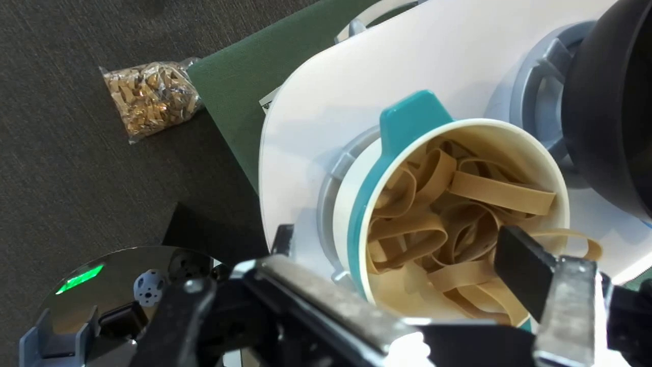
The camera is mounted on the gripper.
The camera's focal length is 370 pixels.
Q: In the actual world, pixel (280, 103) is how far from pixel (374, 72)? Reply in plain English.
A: The straight-line distance between pixel (280, 103) and pixel (374, 72) is 6.6 cm.
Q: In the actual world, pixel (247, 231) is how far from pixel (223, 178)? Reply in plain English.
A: The straight-line distance between pixel (247, 231) and pixel (223, 178) is 17.5 cm.
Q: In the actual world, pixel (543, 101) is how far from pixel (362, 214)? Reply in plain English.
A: The straight-line distance between pixel (543, 101) and pixel (362, 214) is 18.8 cm.
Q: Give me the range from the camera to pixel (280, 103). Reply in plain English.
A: From the lens, pixel (280, 103) is about 23.8 cm away.
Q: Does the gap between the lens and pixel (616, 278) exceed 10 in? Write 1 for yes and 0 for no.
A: 1
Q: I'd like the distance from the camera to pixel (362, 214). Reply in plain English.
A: Pixel (362, 214) lies at roughly 17.8 cm from the camera.
